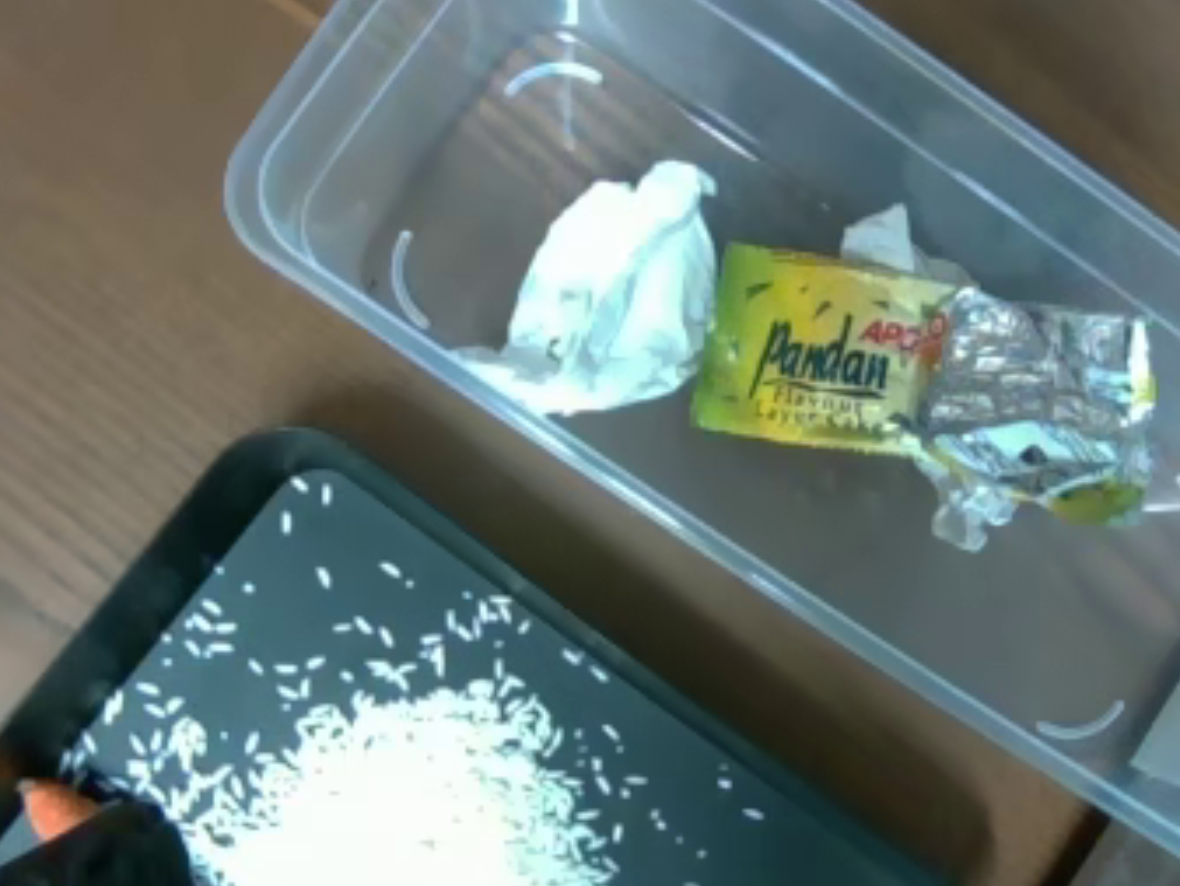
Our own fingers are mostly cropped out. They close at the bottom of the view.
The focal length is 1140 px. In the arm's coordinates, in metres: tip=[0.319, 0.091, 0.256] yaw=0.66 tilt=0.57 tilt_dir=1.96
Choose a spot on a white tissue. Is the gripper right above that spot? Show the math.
White tissue: at (614, 295)
Spot straight below the gripper: (565, 639)
Error right in the picture ≈ 0.010 m
Error up in the picture ≈ 0.100 m
Picture right, in the arm's axes = (cos(yaw), sin(yaw)) = (cos(0.66), sin(0.66)) = (0.790, 0.613)
Picture up, in the arm's axes = (-sin(yaw), cos(yaw)) = (-0.613, 0.790)
Move = error right · picture right + error up · picture up = 0.010 · (0.790, 0.613) + 0.100 · (-0.613, 0.790) = (-0.053, 0.085) m
Goal = tip + move = (0.319, 0.091) + (-0.053, 0.085) = (0.266, 0.176) m
Distance to move = √((-0.053)² + 0.085²) = 0.100 m
Lined up (within 0.02 m)? 0.100 ≥ 0.02, so no
